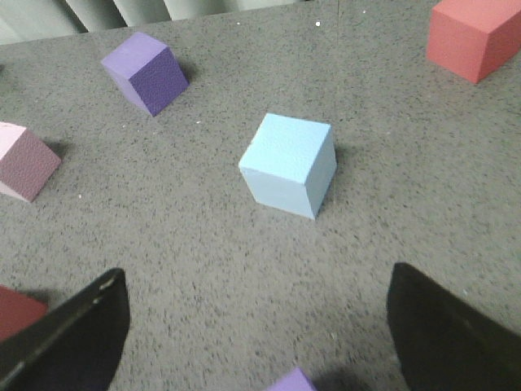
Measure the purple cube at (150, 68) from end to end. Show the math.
Physical size ≈ 7.5 cm
Edge pixels: (123, 92), (171, 52)
Size in the image = √((171 - 123)² + (92 - 52)²) = 62 px
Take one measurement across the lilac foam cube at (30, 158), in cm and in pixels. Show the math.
Physical size ≈ 7.6 cm
Edge pixels: (30, 131), (30, 200)
Size in the image = 200 - 131 = 69 px
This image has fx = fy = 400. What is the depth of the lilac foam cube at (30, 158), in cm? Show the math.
Depth = focal length × physical size / size in the image = 400 × 7.6 / 69 = 44.1 cm
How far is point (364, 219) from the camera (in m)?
0.34
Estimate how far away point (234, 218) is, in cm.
37.4
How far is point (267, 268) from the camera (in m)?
0.34
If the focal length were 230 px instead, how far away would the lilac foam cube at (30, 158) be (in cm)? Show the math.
Depth = focal length × physical size / size in the image = 230 × 7.6 / 69 = 25.3 cm
